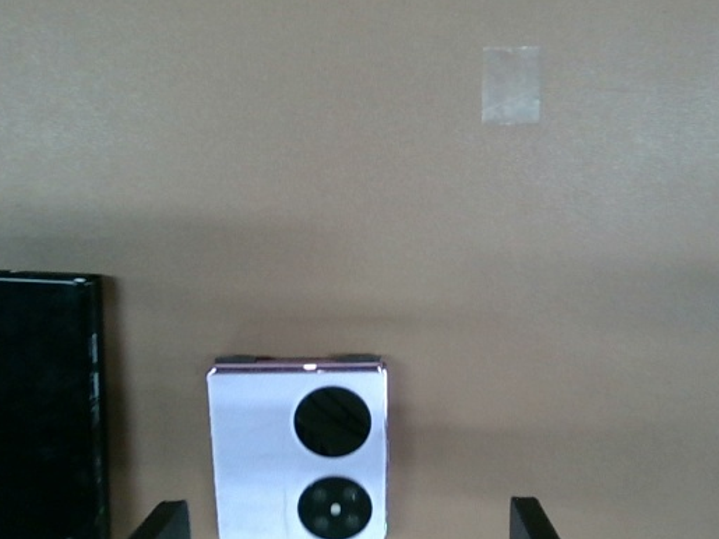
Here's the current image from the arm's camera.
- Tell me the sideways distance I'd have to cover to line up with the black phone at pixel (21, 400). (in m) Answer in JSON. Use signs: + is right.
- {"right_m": -0.14}
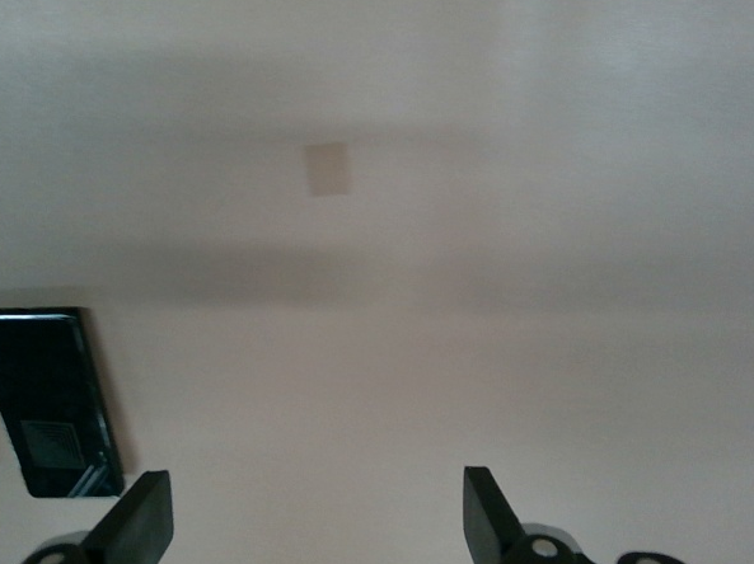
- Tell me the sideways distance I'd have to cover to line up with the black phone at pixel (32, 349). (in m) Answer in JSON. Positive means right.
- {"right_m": -0.20}
